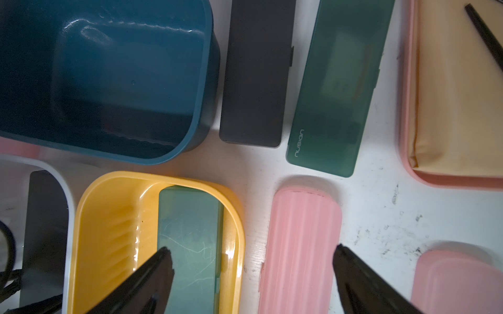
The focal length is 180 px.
Going by the picture, should the green case seen at (341, 73) be shifted right or left to make it less off-centre?
left
Would a small pan to the left move the green case seen at (341, 73) closer to the edge of the picture?
yes
Would the blue tub seen at (109, 68) be on the right or left hand side of a person looking over the camera's shoulder?
left
Measured horizontally, which side edge of the photo is a longer distance from the blue tub seen at (109, 68): right or left?
right
